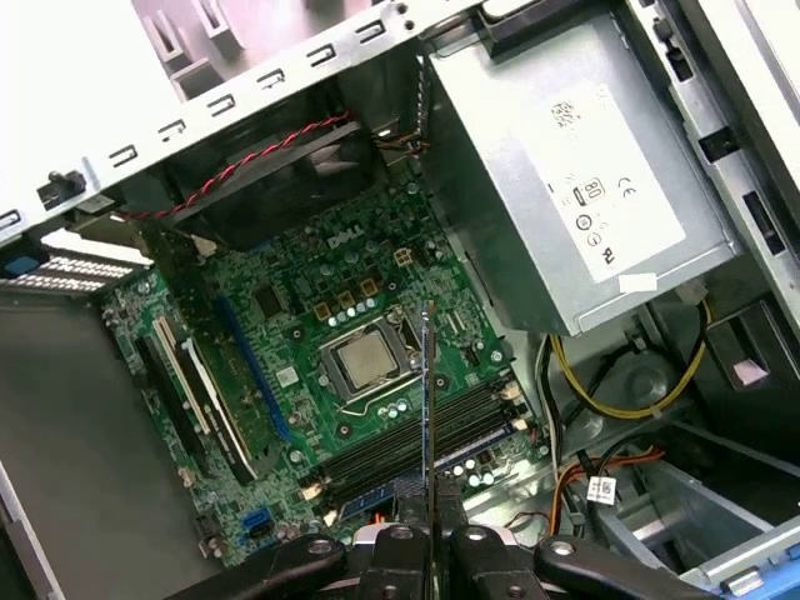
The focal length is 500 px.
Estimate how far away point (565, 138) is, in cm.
20.7
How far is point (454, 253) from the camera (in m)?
0.348
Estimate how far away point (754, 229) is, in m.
0.194
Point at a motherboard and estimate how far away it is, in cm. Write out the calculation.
Position in the image: (273, 356)
Opposite edges: (154, 417), (476, 298)
Apparent size = √((476 − 154)² + (417 − 298)²) = 343 px
Actual size ≈ 24.2 cm
Distance from the camera = focal length × actual size / apparent size = 500 × 24.2 / 343 = 35.3 cm
